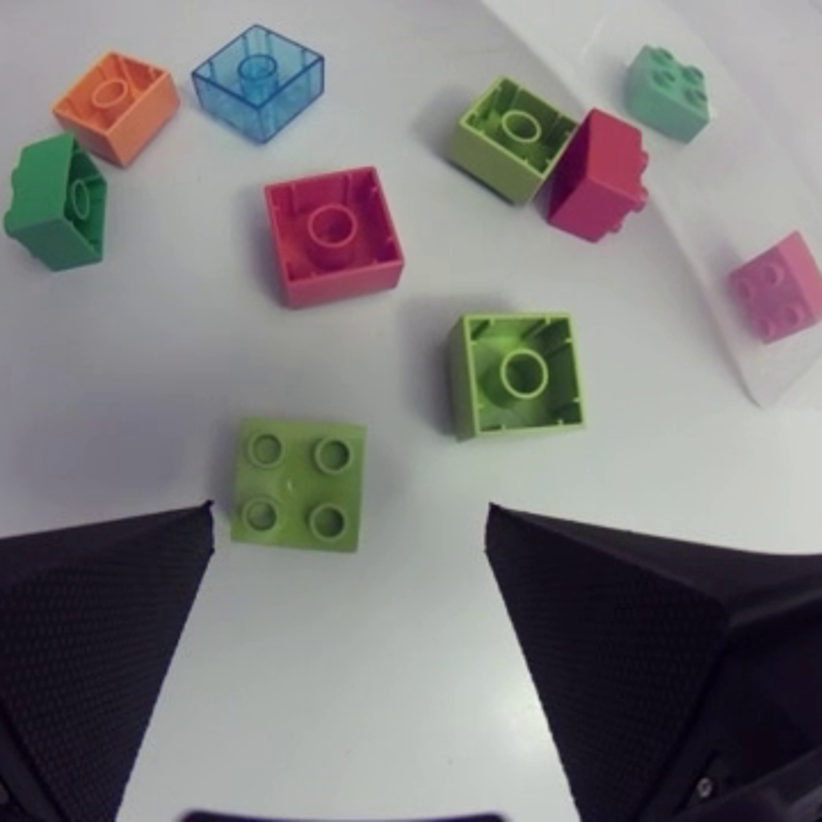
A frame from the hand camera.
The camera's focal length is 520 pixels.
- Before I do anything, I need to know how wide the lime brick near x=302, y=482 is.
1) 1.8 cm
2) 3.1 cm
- 2) 3.1 cm
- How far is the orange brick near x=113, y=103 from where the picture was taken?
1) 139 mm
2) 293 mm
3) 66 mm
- 1) 139 mm
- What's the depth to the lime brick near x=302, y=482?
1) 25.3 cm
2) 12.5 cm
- 2) 12.5 cm
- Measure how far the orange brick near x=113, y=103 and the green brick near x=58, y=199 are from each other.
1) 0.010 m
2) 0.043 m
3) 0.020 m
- 2) 0.043 m
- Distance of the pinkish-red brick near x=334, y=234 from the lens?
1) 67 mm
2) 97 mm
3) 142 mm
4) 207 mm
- 3) 142 mm
